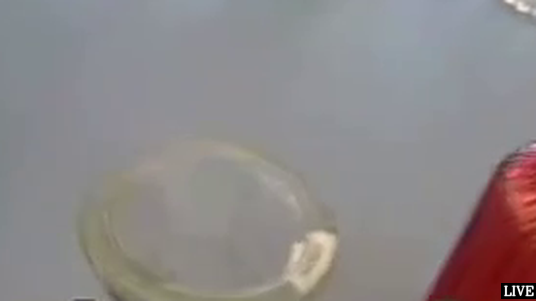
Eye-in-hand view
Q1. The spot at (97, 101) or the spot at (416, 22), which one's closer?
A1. the spot at (97, 101)

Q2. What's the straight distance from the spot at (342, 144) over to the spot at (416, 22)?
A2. around 0.149 m

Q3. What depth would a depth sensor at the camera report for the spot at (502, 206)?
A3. around 0.144 m

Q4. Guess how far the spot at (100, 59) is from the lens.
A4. around 0.327 m

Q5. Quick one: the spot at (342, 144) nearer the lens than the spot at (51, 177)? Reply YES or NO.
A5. NO

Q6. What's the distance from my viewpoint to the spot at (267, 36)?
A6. around 0.371 m

